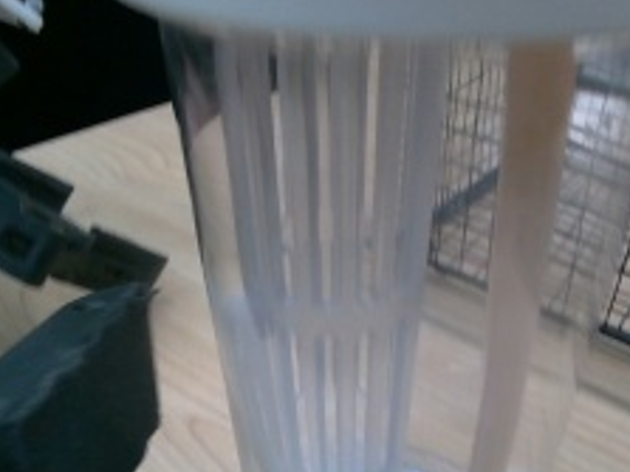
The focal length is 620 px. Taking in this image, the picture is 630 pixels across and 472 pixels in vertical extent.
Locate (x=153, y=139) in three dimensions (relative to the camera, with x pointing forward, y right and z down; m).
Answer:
(0.433, -0.108, -0.065)

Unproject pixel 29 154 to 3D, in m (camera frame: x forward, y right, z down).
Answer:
(0.418, -0.184, -0.052)

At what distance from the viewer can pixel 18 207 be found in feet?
0.66

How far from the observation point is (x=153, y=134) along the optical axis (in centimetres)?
44.0

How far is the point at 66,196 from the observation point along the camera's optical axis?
320 millimetres

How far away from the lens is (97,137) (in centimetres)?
44.0

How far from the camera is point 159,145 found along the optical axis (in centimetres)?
42.3

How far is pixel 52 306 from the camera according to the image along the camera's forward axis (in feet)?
0.88

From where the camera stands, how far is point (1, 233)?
0.20 m

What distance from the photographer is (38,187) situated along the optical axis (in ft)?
0.98

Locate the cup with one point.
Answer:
(402,317)
